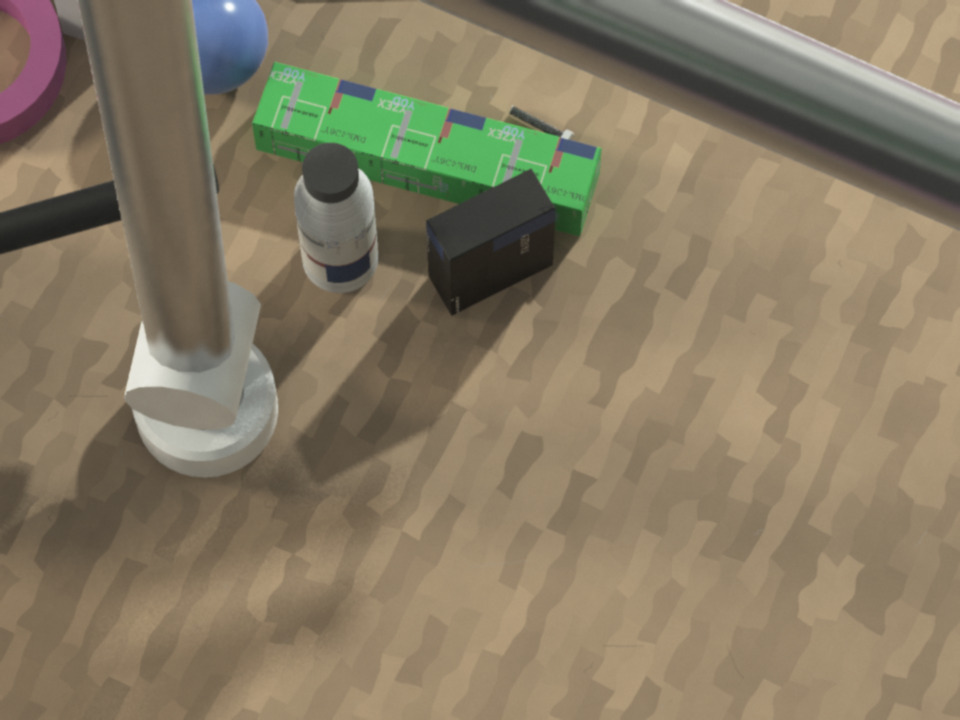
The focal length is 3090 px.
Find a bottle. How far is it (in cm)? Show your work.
Pixel: (336, 219)
Edges: (297, 221), (374, 213)
Apparent size = sqrt((374 - 297)^2 + (221 - 213)^2) = 77 px
Real size ≈ 4.2 cm
Depth = focal length * real size / apparent size = 3090 * 4.2 / 77 = 168.5 cm
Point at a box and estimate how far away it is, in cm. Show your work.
Pixel: (421, 142)
Edges: (259, 103), (593, 193)
Apparent size = sqrt((593 - 259)^2 + (193 - 103)^2) = 346 px
Real size ≈ 19.7 cm
Depth = focal length * real size / apparent size = 3090 * 19.7 / 346 = 175.9 cm
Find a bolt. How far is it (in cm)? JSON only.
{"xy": [539, 123], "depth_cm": 177.9}
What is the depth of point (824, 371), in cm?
173.1
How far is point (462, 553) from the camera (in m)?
1.693
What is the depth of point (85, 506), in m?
1.703
